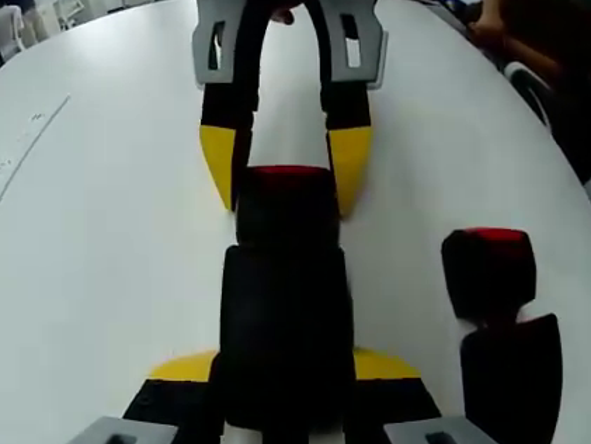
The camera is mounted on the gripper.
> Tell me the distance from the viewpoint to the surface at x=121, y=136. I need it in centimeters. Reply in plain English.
The range from the camera to the surface at x=121, y=136 is 21.1 centimeters.
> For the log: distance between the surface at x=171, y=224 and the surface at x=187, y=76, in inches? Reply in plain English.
The vector from the surface at x=171, y=224 to the surface at x=187, y=76 has a length of 7.2 inches.
